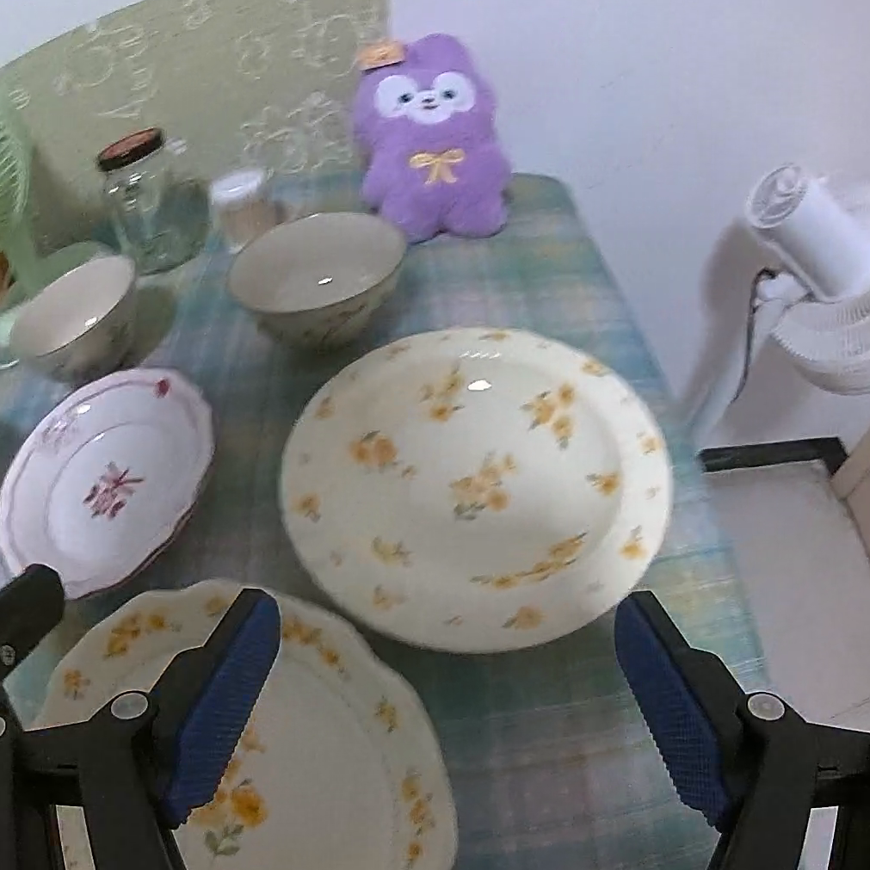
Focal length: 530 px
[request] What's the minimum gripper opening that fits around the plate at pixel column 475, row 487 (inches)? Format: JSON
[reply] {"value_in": 8.0}
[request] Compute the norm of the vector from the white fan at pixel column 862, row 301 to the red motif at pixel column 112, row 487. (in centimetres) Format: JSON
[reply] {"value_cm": 73.1}
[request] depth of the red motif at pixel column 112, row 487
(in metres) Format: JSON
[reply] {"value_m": 0.305}
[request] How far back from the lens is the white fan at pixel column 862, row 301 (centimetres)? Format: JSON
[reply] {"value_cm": 44.0}
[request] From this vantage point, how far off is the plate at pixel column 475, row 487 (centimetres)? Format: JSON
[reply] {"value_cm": 29.9}
